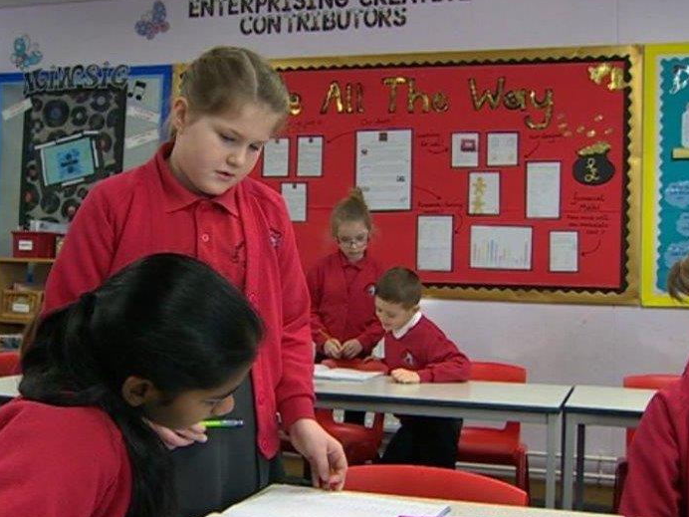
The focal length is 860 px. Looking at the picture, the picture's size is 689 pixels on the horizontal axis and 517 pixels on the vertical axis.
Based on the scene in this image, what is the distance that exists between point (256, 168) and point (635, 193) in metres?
2.10

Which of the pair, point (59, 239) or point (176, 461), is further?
point (59, 239)

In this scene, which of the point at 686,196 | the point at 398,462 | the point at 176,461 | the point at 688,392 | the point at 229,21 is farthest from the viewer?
the point at 229,21

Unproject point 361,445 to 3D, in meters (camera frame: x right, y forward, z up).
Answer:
(0.07, 3.22, -0.70)

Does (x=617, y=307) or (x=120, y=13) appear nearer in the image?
(x=617, y=307)

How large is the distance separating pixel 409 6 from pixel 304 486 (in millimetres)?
3878

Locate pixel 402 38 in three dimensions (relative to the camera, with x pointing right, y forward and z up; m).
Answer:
(0.33, 4.85, 1.24)

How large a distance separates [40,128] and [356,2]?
2.19 metres

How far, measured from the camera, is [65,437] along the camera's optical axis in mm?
888

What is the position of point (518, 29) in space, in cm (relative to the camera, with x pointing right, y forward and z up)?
(94, 465, 124)

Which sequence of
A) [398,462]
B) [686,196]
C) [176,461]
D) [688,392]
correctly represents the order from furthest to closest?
[686,196] → [398,462] → [688,392] → [176,461]

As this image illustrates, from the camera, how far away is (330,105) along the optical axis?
492cm

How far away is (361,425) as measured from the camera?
11.8 ft

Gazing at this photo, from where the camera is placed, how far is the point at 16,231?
207 inches

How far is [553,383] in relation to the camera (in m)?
4.53

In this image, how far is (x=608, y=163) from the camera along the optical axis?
446 cm

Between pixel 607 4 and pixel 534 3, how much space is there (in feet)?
1.25

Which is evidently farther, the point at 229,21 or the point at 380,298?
the point at 229,21

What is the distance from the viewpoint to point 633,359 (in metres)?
4.45

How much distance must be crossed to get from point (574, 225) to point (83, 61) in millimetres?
3199

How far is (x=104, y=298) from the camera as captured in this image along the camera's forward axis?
100cm

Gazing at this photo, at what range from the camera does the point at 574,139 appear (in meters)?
4.53

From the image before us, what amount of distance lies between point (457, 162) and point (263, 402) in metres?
3.51
